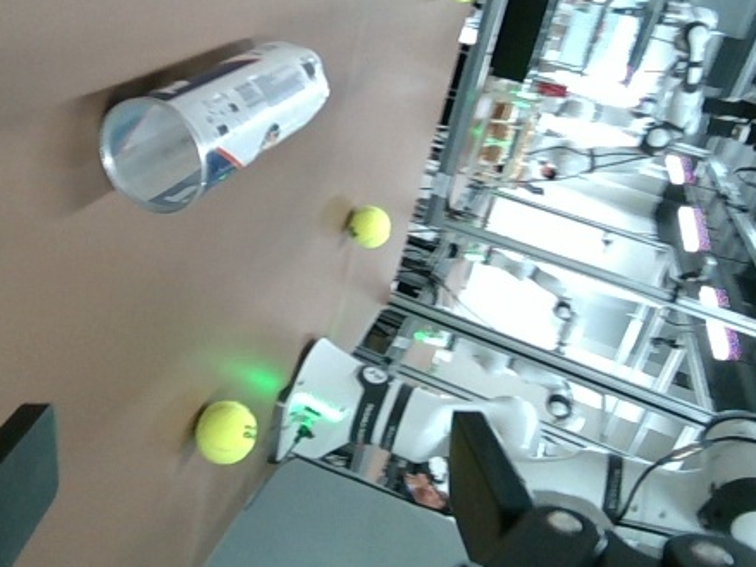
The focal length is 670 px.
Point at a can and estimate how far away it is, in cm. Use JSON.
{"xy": [174, 140], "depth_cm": 43.4}
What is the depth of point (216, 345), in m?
0.717
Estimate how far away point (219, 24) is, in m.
0.511
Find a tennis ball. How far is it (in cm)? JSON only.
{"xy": [228, 424], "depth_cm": 72.2}
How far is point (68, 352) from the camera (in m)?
0.462
